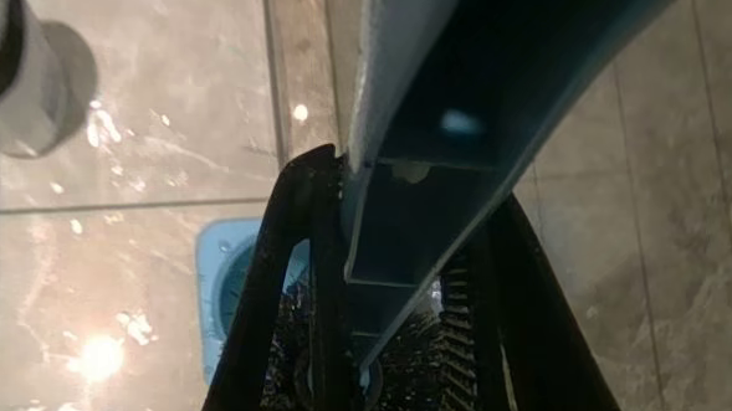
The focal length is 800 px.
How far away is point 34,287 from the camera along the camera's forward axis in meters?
0.579

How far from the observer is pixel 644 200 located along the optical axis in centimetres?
67.4

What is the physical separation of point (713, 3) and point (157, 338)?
21.61 inches

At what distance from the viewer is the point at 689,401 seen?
25.45 inches

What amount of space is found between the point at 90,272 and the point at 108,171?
79 millimetres

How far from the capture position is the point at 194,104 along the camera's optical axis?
63.6cm

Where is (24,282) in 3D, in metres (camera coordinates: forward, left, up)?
(0.578, 0.255, -0.057)

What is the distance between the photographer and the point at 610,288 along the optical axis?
65.3cm

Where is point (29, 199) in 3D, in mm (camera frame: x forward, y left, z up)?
(590, 256, 5)

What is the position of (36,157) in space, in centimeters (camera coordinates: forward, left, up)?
(59.7, 25.3, 3.7)

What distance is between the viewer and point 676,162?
685mm

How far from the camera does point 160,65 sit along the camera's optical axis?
63.5 cm

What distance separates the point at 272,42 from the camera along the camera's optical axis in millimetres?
657

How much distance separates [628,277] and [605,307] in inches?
1.24

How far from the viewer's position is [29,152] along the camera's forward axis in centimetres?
58.8
